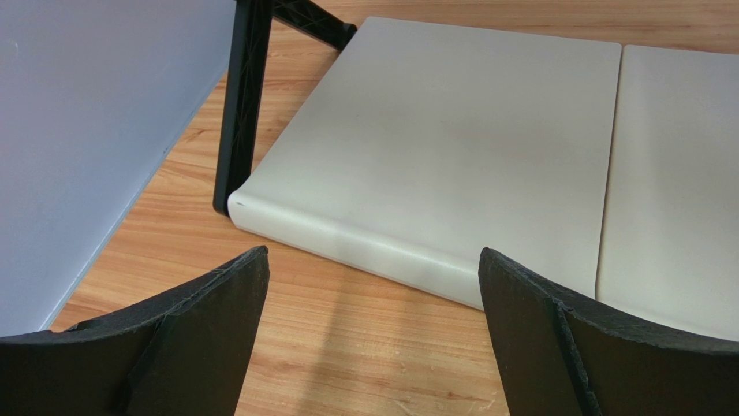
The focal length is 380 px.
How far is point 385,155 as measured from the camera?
0.269 meters

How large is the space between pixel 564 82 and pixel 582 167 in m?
0.088

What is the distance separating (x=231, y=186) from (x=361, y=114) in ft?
0.370

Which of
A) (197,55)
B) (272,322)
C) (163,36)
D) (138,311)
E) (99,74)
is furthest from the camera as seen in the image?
(197,55)

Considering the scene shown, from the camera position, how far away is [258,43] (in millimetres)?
236

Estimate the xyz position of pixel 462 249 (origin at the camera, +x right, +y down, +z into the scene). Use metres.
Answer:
(0.051, 0.022, 0.219)

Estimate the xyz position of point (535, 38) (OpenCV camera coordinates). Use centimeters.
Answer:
(14.2, -15.2, 32.7)

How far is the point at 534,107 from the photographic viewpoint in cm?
28.0

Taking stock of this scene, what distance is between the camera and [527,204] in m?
0.232

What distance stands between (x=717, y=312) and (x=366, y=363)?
0.180m

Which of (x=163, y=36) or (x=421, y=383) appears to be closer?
(x=421, y=383)

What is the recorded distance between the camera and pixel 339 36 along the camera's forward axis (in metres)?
0.352

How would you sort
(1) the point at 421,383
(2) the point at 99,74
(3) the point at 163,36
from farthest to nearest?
(3) the point at 163,36, (2) the point at 99,74, (1) the point at 421,383

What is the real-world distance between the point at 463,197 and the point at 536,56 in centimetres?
16.2

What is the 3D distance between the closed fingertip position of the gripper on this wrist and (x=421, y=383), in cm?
9.6

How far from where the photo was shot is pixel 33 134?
0.823ft

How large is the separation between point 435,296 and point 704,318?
0.134m

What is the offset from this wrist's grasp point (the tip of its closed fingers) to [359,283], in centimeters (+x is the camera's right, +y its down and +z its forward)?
(-0.9, 2.7, 9.3)

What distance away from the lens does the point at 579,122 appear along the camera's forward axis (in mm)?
267

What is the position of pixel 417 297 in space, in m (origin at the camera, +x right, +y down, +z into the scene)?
(0.027, 0.054, 0.232)

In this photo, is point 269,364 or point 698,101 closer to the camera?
point 269,364

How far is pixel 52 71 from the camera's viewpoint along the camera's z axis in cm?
26.0

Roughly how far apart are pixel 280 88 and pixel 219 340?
1.006ft

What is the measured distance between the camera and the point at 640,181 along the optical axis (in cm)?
23.3

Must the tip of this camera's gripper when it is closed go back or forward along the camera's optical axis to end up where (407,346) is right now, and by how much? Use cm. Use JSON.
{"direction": "forward", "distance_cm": 6.6}

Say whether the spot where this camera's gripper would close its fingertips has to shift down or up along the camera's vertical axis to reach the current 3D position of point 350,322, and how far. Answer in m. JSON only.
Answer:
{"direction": "down", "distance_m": 0.048}

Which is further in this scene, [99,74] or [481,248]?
[99,74]
